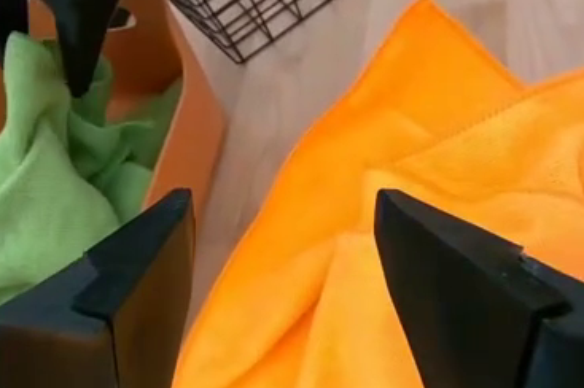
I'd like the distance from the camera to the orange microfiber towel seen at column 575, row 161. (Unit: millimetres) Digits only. 239
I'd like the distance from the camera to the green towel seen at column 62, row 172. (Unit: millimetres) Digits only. 289
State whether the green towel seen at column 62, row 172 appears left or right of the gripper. left
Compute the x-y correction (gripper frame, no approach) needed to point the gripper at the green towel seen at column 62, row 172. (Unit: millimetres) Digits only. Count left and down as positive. (109, 65)
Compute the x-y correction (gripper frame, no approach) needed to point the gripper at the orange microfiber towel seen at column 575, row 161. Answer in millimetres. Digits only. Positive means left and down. (-147, 39)
